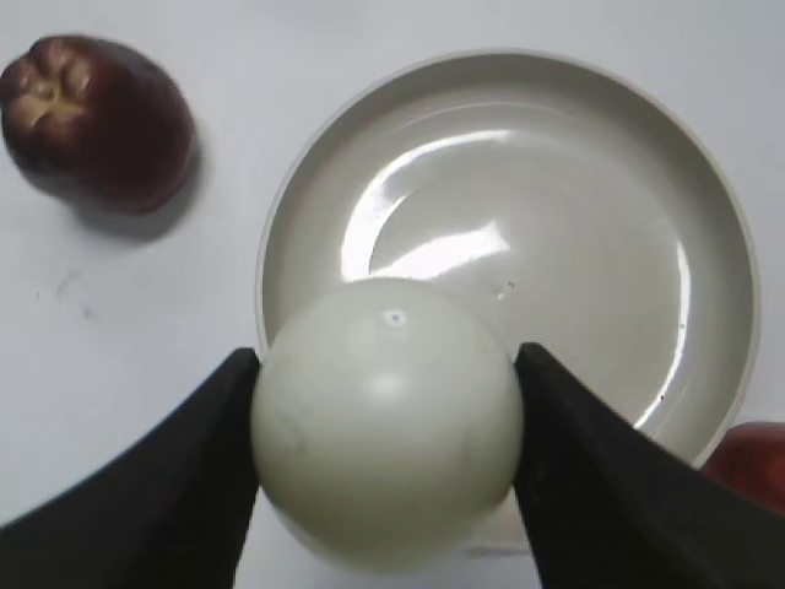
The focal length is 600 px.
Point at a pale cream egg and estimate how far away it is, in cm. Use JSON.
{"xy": [386, 416], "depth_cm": 9.2}
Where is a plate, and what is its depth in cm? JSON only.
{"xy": [687, 220], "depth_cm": 26.0}
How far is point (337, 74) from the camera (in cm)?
30.5
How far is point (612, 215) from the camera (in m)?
0.268
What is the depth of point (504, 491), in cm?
10.3
